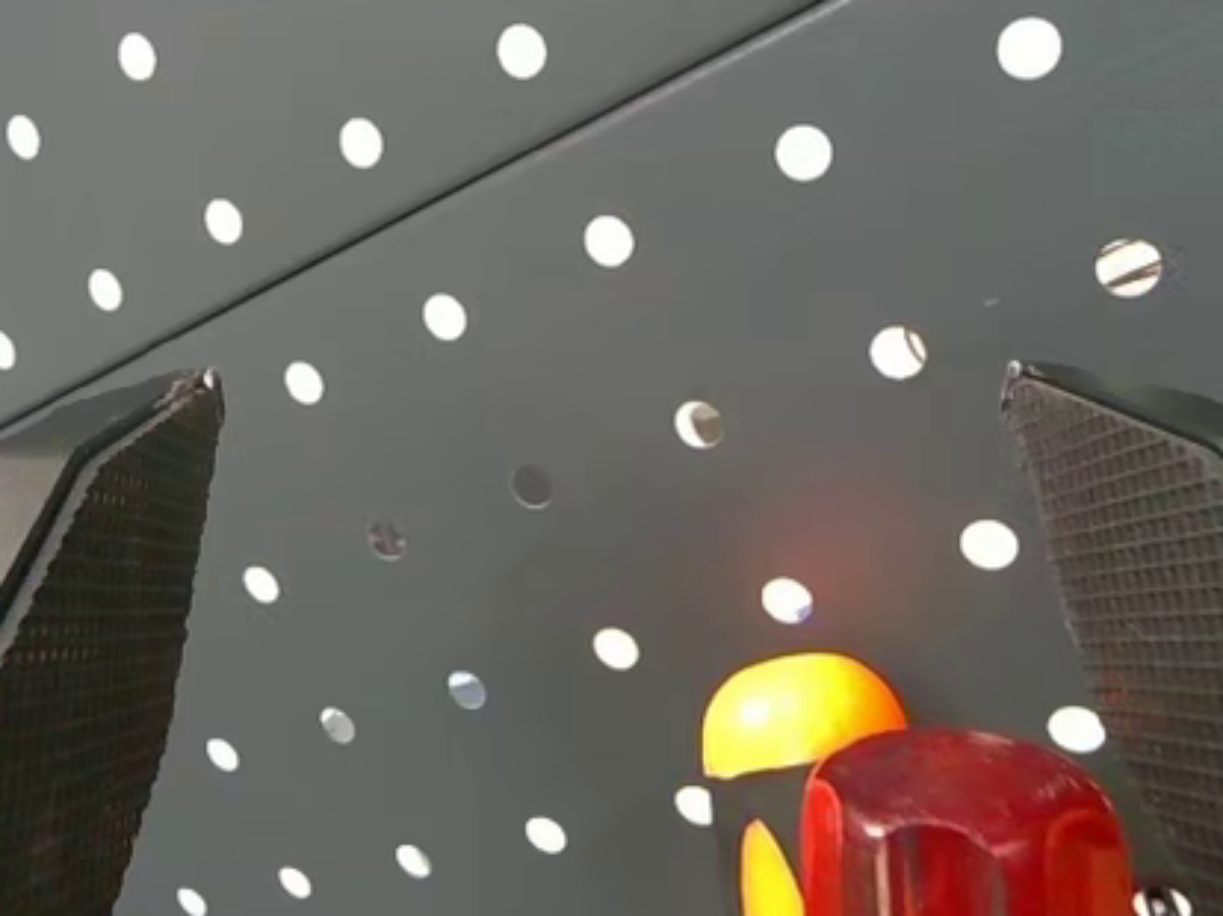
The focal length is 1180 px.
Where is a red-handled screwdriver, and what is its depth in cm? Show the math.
Location: (970, 873)
Endpoints: (802, 864), (1126, 864)
Apparent size = 1126 − 802 = 324 px
Physical size ≈ 2.9 cm
Distance from the camera = focal length × physical size ÷ apparent size = 1180 × 2.9 ÷ 324 = 10.6 cm
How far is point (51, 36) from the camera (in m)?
0.155
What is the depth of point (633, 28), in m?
0.129
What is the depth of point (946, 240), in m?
0.123
